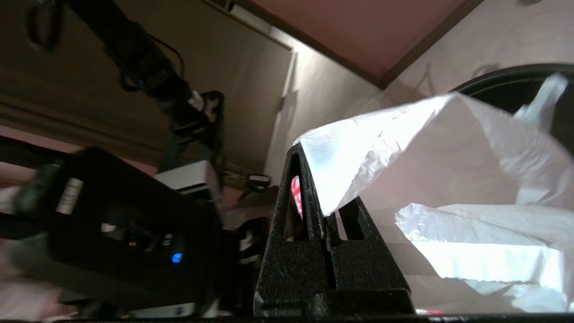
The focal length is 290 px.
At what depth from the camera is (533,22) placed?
0.554 m

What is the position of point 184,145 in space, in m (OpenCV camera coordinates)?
(-0.240, -0.044, 0.693)

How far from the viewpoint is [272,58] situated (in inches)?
58.29

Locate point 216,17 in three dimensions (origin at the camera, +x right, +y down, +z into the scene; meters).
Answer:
(-0.318, -0.671, 1.334)

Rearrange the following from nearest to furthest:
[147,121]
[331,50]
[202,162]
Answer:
[202,162] < [331,50] < [147,121]

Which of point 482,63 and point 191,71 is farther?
point 191,71

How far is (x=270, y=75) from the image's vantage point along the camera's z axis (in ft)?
4.856

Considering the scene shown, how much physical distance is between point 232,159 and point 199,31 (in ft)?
1.957

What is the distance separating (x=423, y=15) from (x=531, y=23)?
231mm

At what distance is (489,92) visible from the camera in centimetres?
34.2

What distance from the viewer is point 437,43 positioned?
75.9 cm

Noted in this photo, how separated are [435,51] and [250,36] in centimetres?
92.9

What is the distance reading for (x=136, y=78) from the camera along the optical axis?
0.557 m

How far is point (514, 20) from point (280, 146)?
38.89 inches

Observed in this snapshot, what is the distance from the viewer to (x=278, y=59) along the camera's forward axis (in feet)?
4.903

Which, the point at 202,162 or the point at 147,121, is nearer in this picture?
the point at 202,162

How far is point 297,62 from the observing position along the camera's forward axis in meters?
1.520
